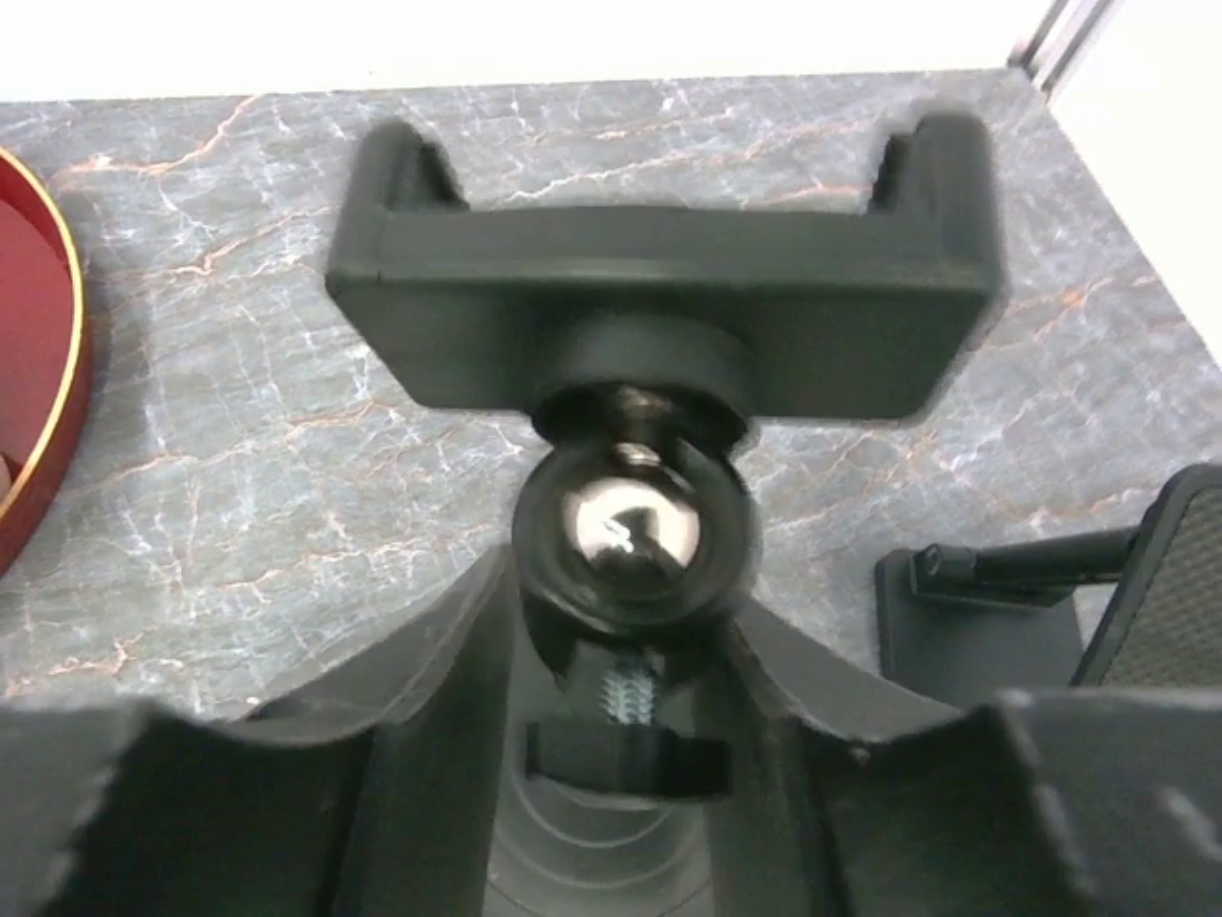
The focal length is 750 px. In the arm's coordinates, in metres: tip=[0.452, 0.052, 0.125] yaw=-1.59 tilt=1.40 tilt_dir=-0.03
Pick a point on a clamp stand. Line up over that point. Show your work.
Clamp stand: at (659, 277)
Spot straight below the gripper: (598, 564)
Offset right in the image ≈ 0.003 m
Offset up in the image ≈ 0.005 m
Image right, in the arm's axes = (cos(yaw), sin(yaw)) = (cos(-1.59), sin(-1.59)) = (-0.019, -1.000)
Image up, in the arm's axes = (-sin(yaw), cos(yaw)) = (1.000, -0.019)
Move = offset right · image right + offset up · image up = 0.003 · (-0.019, -1.000) + 0.005 · (1.000, -0.019) = (0.005, -0.003) m
Target = tip + move = (0.452, 0.052) + (0.005, -0.003) = (0.457, 0.049) m
Distance to move = √(0.005² + (-0.003)²) = 0.006 m
Already lined up (within 0.02 m)? 0.006 < 0.02, so yes
